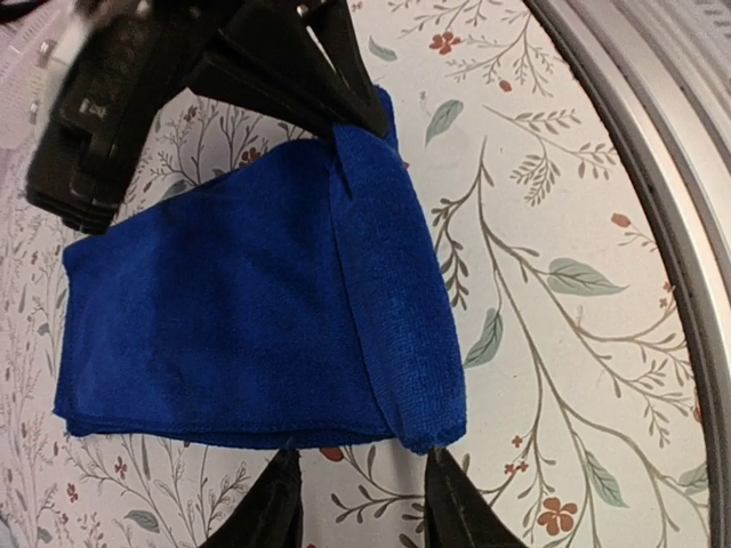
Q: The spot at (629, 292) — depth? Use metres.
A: 0.129m.
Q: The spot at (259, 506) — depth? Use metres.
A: 0.065m.
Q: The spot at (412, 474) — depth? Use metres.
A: 0.139m.
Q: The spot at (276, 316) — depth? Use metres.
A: 0.166m.
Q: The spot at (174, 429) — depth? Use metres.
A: 0.171m.
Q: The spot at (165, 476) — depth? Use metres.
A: 0.178m.
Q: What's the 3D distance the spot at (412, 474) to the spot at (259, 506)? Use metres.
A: 0.092m.
